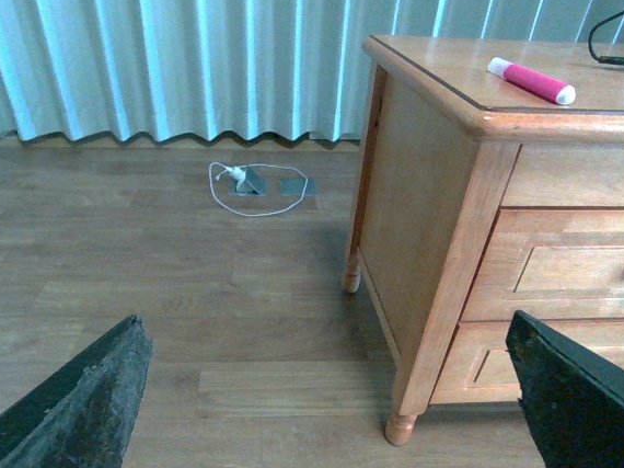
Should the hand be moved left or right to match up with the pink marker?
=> right
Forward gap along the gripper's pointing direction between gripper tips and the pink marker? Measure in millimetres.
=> approx. 313 millimetres
